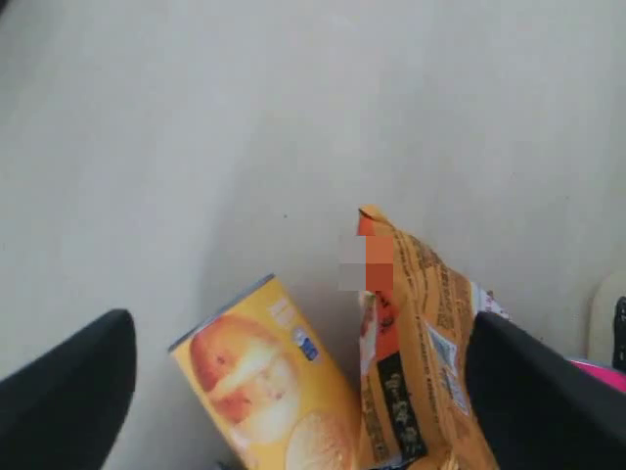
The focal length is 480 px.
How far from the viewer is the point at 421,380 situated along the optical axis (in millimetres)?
209

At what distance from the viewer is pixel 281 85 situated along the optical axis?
14.27 inches

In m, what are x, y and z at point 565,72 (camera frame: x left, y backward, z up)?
(-0.234, -0.448, 0.130)

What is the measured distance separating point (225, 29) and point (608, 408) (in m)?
0.352

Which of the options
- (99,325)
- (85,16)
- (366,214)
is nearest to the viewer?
(99,325)

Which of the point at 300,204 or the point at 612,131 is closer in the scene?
the point at 300,204

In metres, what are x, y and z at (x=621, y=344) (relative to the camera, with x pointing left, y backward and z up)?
(-0.209, -0.329, -0.087)

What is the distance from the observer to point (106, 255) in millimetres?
293

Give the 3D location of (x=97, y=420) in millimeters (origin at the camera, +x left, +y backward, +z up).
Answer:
(44, -99, -42)

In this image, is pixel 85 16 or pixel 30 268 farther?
pixel 85 16

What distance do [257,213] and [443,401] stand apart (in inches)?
6.79

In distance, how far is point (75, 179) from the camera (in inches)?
11.89

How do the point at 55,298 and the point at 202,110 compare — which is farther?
the point at 202,110

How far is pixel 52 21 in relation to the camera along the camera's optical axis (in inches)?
12.95

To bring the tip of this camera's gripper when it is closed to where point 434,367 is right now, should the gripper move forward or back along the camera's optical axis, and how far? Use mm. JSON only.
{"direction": "forward", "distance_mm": 92}

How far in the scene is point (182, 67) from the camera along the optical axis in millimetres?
345

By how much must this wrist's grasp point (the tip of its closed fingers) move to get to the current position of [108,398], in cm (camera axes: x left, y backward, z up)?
(4.3, 1.7, -0.7)

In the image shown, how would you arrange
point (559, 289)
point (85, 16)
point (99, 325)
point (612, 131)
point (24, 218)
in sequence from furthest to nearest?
point (612, 131) > point (559, 289) > point (85, 16) > point (24, 218) > point (99, 325)

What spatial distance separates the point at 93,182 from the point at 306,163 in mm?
141

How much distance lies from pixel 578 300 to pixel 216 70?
1.065 feet

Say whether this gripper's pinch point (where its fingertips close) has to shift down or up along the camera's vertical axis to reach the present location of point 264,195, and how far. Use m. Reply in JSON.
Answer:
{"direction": "up", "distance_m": 0.045}

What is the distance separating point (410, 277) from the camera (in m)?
0.236

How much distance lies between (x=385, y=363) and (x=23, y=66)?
0.951 ft

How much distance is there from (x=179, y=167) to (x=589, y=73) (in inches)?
15.19

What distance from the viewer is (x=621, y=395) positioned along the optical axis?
82 mm

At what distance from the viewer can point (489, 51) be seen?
431 millimetres

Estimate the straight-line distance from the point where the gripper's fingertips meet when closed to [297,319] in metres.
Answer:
0.128
